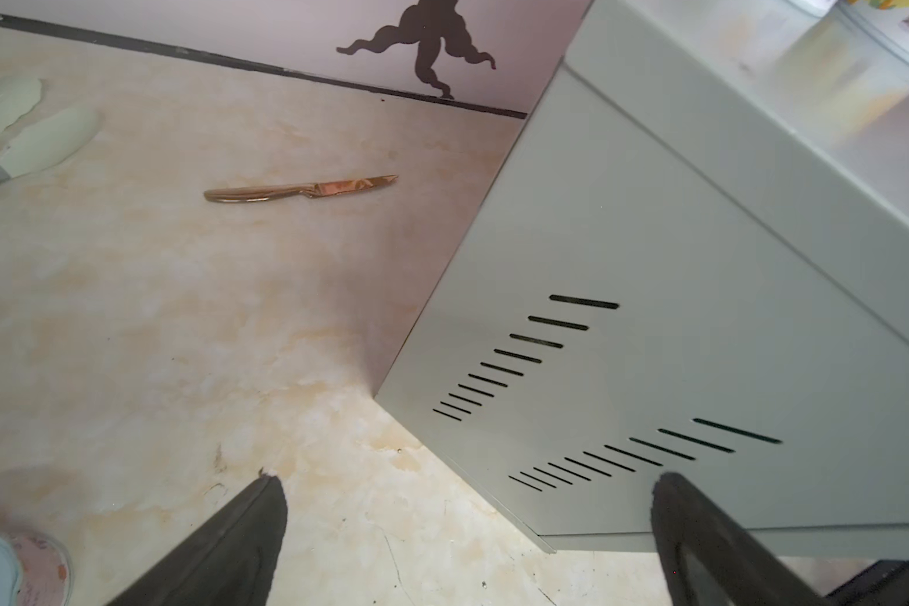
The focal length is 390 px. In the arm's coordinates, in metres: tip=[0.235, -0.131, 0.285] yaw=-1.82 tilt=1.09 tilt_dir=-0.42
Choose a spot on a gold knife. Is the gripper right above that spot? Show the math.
Gold knife: pixel (344, 186)
Spot straight below the gripper: (349, 543)
Error right in the image ≈ -0.061 m
Error up in the image ≈ 0.341 m
Image right, in the arm's axes = (cos(yaw), sin(yaw)) = (cos(-1.82), sin(-1.82)) = (-0.247, -0.969)
Image up, in the arm's axes = (-sin(yaw), cos(yaw)) = (0.969, -0.247)
Move = error right · image right + error up · image up = -0.061 · (-0.247, -0.969) + 0.341 · (0.969, -0.247) = (0.345, -0.025) m
New position = tip + move = (0.235, -0.131) + (0.345, -0.025) = (0.580, -0.156) m
Length of the move = √(0.345² + (-0.025)²) = 0.346 m
Lined up (within 0.02 m)? 0.346 ≥ 0.02, so no
